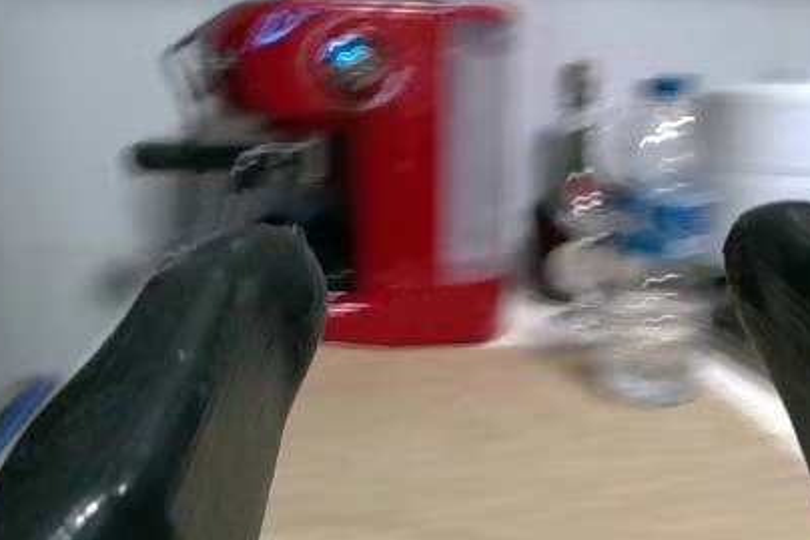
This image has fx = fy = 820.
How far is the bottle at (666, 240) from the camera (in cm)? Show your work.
Physical size ≈ 5.5 cm
Edge pixels: (616, 235), (704, 245)
Size in the image = √((704 - 616)² + (245 - 235)²) = 89 px
Distance = focal length · physical size / size in the image = 820 · 5.5 / 89 = 50.7 cm
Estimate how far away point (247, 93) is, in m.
0.613
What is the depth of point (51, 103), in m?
0.803
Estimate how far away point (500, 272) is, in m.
0.677
